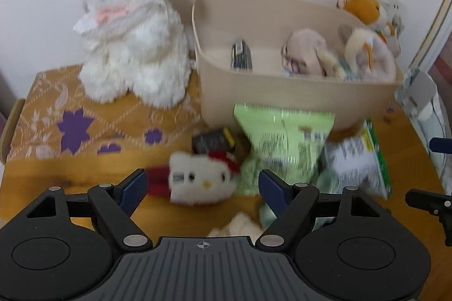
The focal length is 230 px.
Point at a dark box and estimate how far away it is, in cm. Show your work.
Pixel: (241, 55)
Edges: (231, 55), (251, 55)
Span in pixels = 251 − 231 = 20 px
Actual span ≈ 3.2 cm
Distance = focal length × actual span ÷ span in pixels = 230 × 3.2 ÷ 20 = 36.8 cm
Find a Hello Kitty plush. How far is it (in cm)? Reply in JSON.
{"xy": [201, 181], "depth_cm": 21.1}
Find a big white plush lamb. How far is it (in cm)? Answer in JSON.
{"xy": [133, 23], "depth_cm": 23.2}
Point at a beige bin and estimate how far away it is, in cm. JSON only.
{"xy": [267, 88], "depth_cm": 20.7}
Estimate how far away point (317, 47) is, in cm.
31.7
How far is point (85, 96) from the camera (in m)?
0.33
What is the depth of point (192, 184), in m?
0.21
